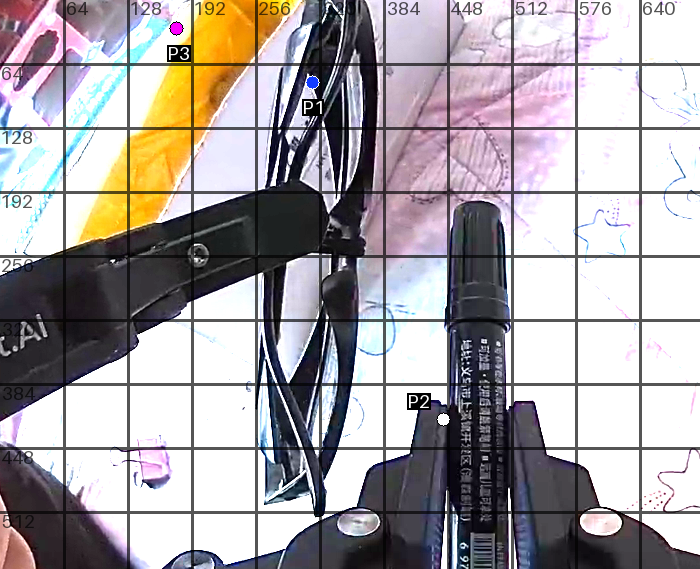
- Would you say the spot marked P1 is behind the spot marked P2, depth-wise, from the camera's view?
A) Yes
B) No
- A
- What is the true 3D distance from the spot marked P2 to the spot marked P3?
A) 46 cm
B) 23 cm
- A
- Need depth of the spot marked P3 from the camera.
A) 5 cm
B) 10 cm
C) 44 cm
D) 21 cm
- C
